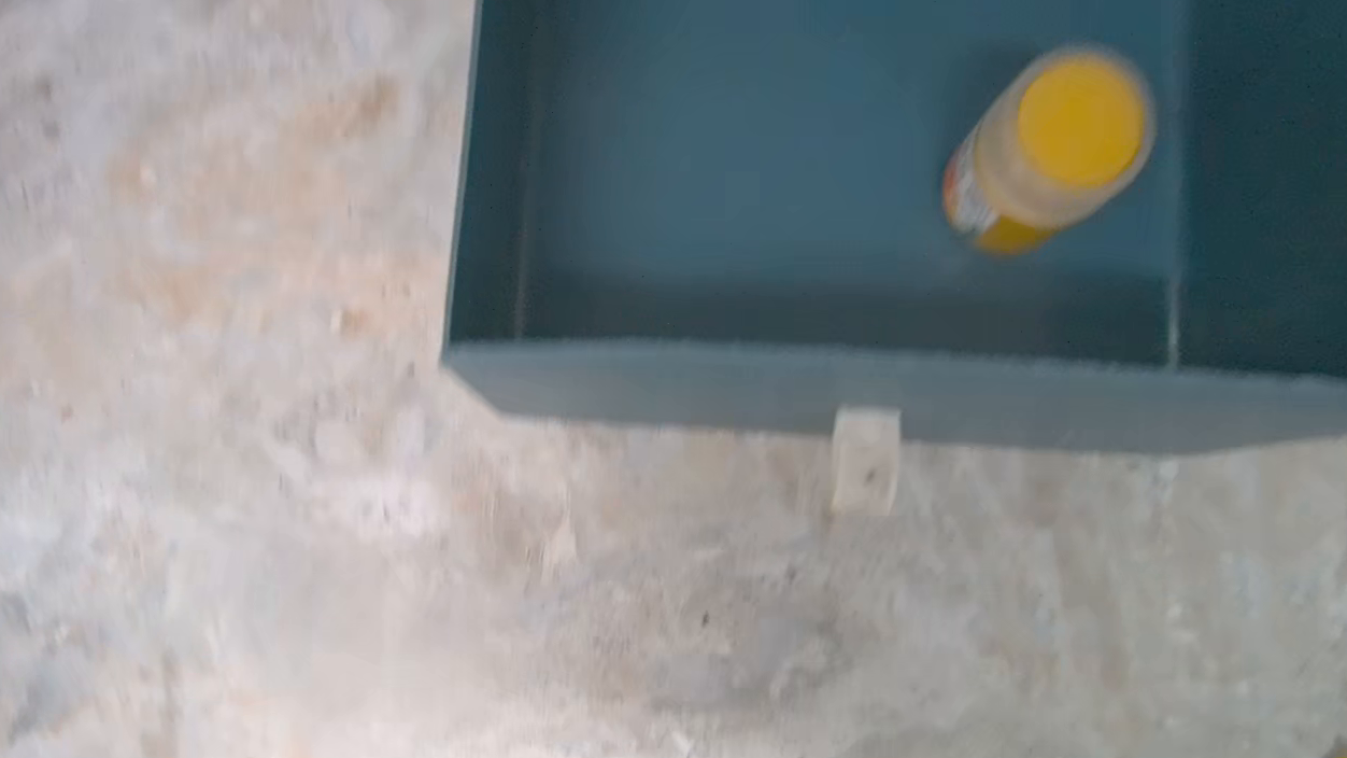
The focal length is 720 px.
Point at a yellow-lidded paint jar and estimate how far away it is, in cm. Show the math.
Pixel: (1055, 149)
Opposite edges: (998, 100), (1102, 204)
Size in pixels = √((1102 − 998)² + (204 − 100)²) = 147 px
Physical size ≈ 3.3 cm
Distance = focal length × physical size ÷ size in pixels = 720 × 3.3 ÷ 147 = 16.2 cm
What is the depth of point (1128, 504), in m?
0.193
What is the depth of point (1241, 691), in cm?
18.7
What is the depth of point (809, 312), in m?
0.201
